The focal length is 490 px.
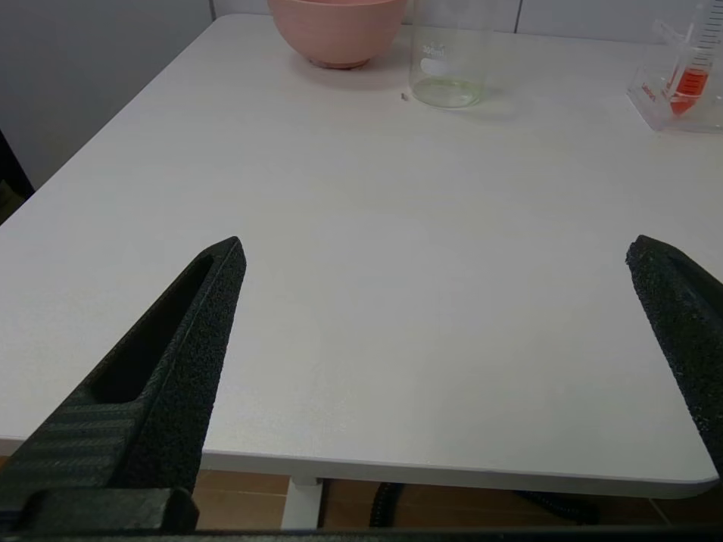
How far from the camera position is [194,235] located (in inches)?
12.98

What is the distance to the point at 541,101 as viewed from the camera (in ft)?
1.561

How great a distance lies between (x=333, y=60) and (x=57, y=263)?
0.331 m

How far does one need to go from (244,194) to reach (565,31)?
20.11 inches

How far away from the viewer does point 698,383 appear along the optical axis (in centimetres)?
8.7

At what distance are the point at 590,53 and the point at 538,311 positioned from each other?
43.9cm

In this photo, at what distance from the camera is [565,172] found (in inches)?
15.16

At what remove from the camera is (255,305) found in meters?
0.285

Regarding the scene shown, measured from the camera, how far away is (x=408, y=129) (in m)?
0.433

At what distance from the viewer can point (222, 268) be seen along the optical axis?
0.107 meters

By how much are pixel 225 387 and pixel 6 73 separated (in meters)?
0.837

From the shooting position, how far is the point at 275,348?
26.4 centimetres

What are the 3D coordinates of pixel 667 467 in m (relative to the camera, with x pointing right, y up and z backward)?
(0.139, -0.089, -0.210)

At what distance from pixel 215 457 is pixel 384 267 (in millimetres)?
143

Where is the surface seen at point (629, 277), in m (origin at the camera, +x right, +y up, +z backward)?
(0.171, -0.004, -0.298)

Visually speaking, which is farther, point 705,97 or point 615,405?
point 705,97

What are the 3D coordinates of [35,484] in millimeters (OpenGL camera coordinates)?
(-42, -27, -66)

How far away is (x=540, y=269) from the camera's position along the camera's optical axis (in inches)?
12.00

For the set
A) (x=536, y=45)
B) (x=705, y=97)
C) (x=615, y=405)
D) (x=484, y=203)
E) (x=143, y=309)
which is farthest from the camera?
(x=536, y=45)

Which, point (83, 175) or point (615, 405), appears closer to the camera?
point (615, 405)

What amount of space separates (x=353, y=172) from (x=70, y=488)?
33.7cm

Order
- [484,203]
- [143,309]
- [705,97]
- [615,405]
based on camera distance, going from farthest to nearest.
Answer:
[705,97] > [484,203] > [143,309] > [615,405]

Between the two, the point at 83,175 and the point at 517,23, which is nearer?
the point at 83,175
